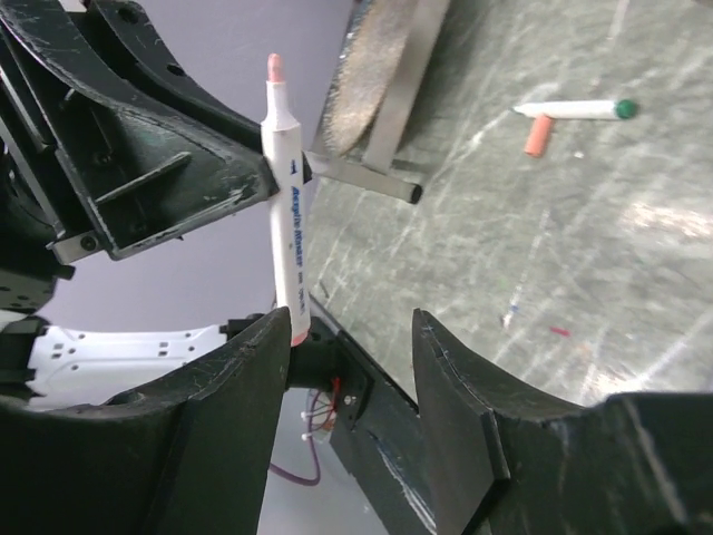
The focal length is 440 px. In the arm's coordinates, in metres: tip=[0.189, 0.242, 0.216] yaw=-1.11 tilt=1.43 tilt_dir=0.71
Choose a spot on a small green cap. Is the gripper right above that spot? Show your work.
Small green cap: pixel (627, 108)
Going straight down, the gripper lands at: (678, 372)
Gap right in the image ≈ 0.019 m (measured in the arm's xy plane; from this camera angle, the point appears left of the landing spot)
Gap up in the image ≈ 0.169 m
Image right, in the arm's axes = (cos(yaw), sin(yaw)) = (cos(-1.11), sin(-1.11)) = (0.445, -0.896)
Image up, in the arm's axes = (-sin(yaw), cos(yaw)) = (0.896, 0.445)
Move = gap right · image right + gap up · image up = 0.019 · (0.445, -0.896) + 0.169 · (0.896, 0.445) = (0.160, 0.058) m
New position = tip + move = (0.189, 0.242) + (0.160, 0.058) = (0.349, 0.300) m
Length of the move = √(0.160² + 0.058²) = 0.170 m
Lined up (within 0.02 m)? 0.170 ≥ 0.02, so no
